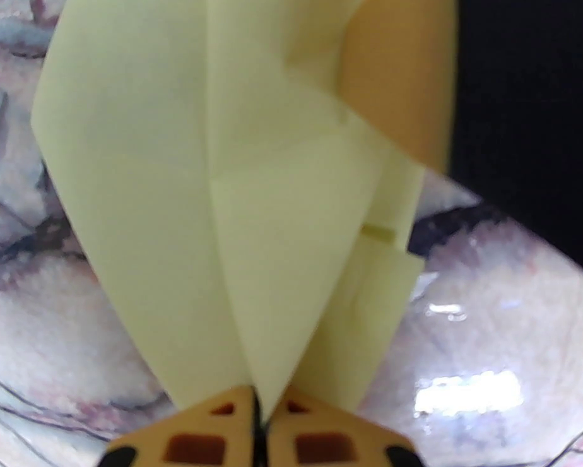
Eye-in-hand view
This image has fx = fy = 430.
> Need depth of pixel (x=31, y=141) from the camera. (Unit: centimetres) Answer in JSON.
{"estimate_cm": 9}
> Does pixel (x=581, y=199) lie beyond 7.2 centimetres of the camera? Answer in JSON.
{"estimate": false}
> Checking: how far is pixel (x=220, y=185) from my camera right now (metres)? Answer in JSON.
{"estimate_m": 0.09}
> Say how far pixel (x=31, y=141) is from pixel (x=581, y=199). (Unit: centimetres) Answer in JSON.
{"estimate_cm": 12}
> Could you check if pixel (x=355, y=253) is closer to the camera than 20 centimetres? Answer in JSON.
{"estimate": true}
